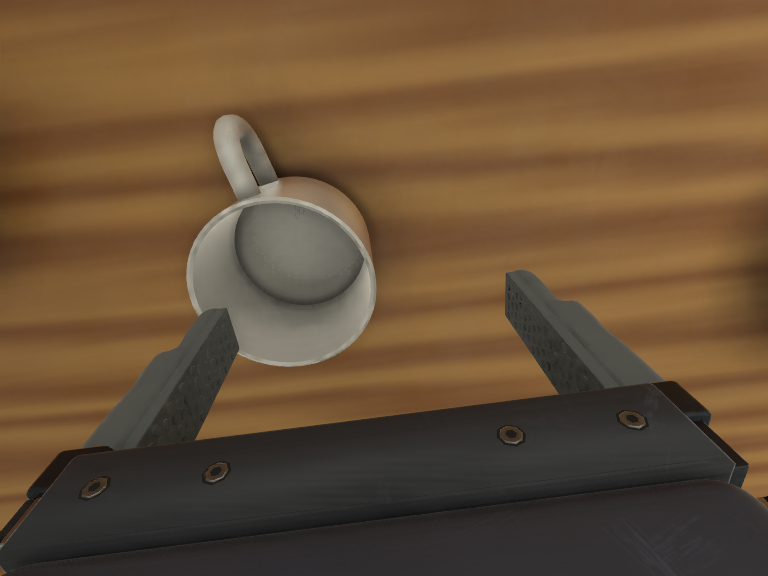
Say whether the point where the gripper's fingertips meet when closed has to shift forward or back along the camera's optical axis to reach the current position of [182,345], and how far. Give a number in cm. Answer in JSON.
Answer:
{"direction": "back", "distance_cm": 2.9}

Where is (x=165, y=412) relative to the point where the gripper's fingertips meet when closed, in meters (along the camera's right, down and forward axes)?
(-0.053, 0.024, -0.055)

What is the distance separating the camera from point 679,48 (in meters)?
0.220

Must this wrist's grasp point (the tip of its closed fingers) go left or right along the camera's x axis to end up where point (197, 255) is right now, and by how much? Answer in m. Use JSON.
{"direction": "left", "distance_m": 0.081}

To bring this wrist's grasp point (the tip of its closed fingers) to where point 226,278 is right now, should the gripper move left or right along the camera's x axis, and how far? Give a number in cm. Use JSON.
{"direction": "left", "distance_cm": 8.4}

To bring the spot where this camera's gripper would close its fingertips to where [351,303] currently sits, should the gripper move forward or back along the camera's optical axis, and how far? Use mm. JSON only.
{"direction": "forward", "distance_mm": 76}

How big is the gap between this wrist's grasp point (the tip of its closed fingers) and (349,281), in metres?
0.100

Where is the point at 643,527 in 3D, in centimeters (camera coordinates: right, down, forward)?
(3.3, 3.1, 5.1)

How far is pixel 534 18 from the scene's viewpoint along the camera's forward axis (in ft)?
0.689

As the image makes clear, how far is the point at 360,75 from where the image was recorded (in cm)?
21.7

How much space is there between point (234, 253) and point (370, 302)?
102 mm

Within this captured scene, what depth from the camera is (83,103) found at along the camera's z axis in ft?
0.708

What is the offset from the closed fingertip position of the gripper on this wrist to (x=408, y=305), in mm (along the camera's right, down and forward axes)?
(23, 3, 115)

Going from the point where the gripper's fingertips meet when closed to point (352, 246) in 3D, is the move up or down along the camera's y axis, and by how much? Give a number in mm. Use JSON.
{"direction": "up", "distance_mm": 35}

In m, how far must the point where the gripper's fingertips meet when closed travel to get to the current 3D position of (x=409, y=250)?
0.106

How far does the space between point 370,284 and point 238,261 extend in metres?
0.103

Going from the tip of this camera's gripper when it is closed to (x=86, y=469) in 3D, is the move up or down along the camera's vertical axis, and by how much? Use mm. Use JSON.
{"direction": "down", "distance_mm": 23}

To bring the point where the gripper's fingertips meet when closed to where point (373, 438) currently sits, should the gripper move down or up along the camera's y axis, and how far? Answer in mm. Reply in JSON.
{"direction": "down", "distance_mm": 17}

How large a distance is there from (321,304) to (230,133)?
12.2cm

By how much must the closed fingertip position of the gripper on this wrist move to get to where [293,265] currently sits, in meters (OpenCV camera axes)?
(-0.052, -0.024, 0.091)
